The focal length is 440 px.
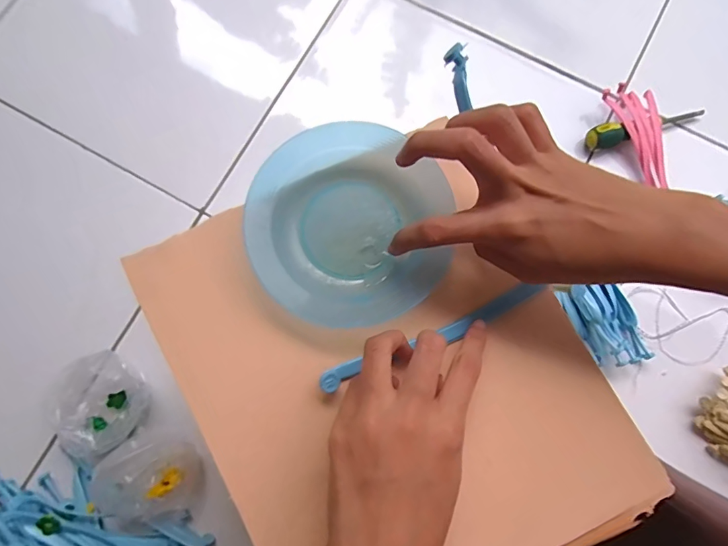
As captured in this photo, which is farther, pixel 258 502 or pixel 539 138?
pixel 258 502

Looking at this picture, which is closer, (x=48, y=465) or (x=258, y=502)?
(x=258, y=502)

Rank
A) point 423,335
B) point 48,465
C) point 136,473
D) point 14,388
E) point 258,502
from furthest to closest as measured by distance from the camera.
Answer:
point 14,388 → point 48,465 → point 136,473 → point 258,502 → point 423,335

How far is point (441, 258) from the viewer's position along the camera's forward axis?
0.28m

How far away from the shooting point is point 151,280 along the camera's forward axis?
0.29 m

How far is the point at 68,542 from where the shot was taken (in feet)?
1.43

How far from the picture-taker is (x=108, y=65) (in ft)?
2.18

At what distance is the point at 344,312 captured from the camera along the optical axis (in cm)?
27.7

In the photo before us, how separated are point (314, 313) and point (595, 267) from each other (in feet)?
0.52

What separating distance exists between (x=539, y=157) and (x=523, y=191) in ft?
0.09

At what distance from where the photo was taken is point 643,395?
50.9cm

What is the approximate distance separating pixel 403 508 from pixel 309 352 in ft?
0.36

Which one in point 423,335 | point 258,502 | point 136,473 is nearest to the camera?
point 423,335

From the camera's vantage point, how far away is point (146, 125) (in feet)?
2.29

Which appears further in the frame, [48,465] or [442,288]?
[48,465]

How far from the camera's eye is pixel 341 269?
29.3cm

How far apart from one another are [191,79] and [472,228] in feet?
2.26

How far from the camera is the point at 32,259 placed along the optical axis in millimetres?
630

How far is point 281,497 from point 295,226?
169 millimetres

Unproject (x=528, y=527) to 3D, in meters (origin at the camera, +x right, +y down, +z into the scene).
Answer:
(0.098, 0.152, 0.264)

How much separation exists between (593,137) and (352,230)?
406mm

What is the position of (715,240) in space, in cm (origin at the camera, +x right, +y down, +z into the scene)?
(16.6, -1.5, 20.7)

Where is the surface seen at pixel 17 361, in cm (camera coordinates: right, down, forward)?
(-47.9, 12.2, 61.0)
